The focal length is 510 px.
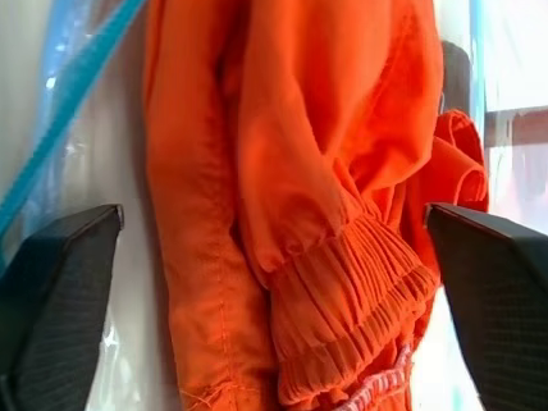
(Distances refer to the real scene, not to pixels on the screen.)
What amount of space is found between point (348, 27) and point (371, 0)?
10mm

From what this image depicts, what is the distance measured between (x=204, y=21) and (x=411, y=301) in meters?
0.080

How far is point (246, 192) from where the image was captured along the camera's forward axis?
0.105m

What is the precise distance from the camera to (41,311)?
62mm

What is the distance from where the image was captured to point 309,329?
0.110 m

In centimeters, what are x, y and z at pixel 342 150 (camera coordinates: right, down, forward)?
(1.6, -1.3, 12.0)

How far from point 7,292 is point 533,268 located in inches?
2.79

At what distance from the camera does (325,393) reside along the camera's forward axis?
0.111 meters

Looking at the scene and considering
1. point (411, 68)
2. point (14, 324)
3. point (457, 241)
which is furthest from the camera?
point (411, 68)

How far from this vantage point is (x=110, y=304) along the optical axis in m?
0.115

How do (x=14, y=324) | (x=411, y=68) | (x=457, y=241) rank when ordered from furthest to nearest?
1. (x=411, y=68)
2. (x=457, y=241)
3. (x=14, y=324)

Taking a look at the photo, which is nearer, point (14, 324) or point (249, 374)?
point (14, 324)

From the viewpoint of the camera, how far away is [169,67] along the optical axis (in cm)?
9.7

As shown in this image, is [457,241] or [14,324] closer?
[14,324]

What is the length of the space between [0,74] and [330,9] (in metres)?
0.064

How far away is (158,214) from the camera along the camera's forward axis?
0.107 m

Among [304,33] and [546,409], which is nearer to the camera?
[546,409]

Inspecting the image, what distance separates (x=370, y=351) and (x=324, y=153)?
44 mm

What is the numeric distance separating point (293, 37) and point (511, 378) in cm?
6.9

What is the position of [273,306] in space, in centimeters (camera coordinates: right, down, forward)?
(0.0, 2.2, 11.3)

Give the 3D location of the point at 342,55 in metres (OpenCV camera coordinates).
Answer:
(0.014, -0.030, 0.102)

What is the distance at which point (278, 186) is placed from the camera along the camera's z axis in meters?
0.105

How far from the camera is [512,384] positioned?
0.252ft
